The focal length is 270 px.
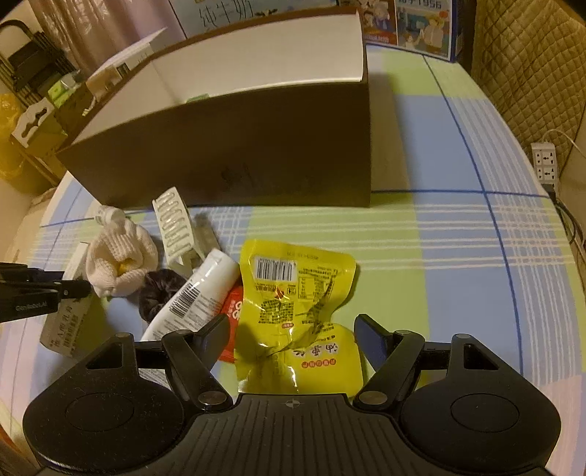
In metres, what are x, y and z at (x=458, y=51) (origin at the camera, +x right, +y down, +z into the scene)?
(0.292, -0.357, 0.315)

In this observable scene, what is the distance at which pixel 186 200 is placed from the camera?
0.876 feet

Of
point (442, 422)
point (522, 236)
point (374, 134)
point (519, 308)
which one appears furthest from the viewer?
point (374, 134)

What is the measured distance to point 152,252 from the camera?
243 mm

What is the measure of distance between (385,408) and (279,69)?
1.400 feet

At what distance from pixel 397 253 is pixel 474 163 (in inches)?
5.59

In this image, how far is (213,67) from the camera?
13.70 inches

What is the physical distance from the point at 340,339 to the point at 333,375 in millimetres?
24

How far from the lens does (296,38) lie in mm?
292

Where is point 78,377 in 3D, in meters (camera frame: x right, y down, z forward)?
(-0.058, 0.034, 0.052)

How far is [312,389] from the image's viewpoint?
14.8cm

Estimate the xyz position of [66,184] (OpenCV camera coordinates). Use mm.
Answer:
(-471, -145, 414)

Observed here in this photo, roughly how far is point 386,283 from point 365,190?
2.93 inches

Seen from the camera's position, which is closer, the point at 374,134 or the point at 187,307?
the point at 187,307

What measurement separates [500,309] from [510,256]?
0.05 metres

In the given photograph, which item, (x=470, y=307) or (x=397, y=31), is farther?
(x=397, y=31)

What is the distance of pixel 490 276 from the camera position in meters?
0.17

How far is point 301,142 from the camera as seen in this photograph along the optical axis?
177 millimetres

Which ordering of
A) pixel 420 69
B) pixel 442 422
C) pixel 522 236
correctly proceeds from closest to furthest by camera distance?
pixel 442 422, pixel 522 236, pixel 420 69

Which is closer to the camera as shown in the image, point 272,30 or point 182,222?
point 182,222

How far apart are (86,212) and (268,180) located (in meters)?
0.33

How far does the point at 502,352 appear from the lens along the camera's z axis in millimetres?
146

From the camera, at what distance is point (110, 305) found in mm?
241
